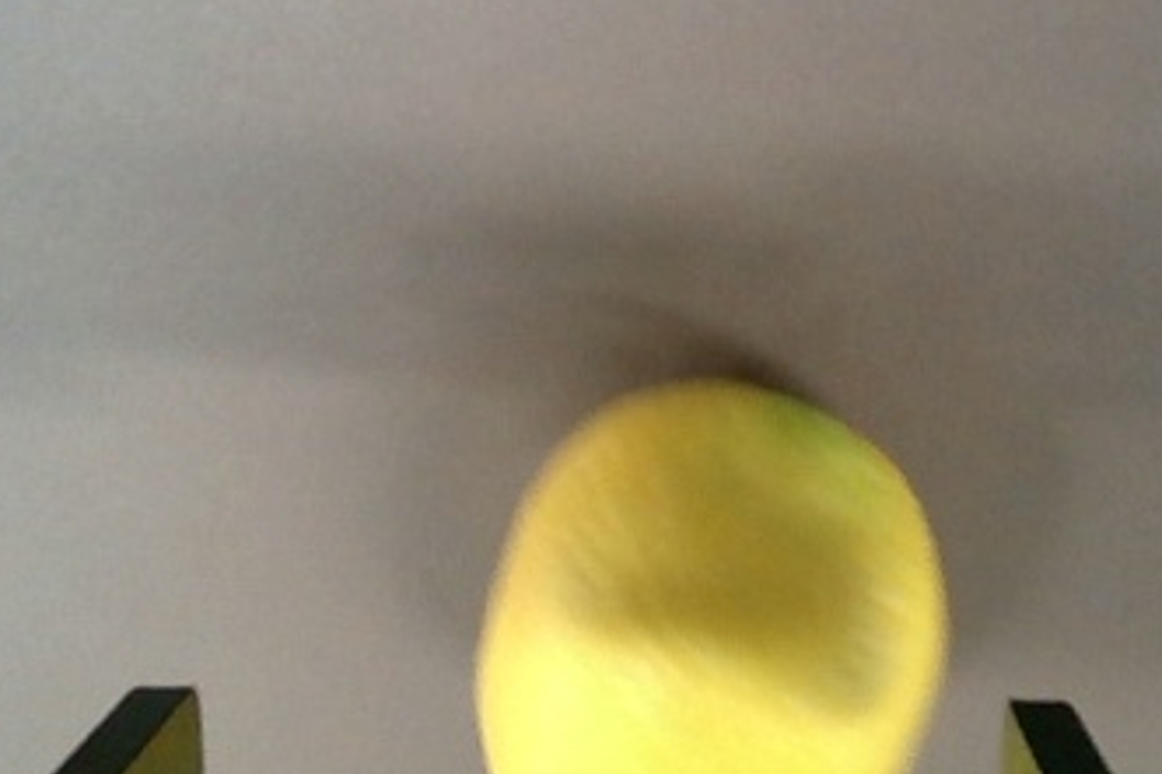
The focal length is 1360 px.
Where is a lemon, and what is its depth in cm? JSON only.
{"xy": [715, 621], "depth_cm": 16.6}
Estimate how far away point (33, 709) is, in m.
0.265
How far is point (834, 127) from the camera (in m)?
0.186
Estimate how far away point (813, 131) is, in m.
0.186
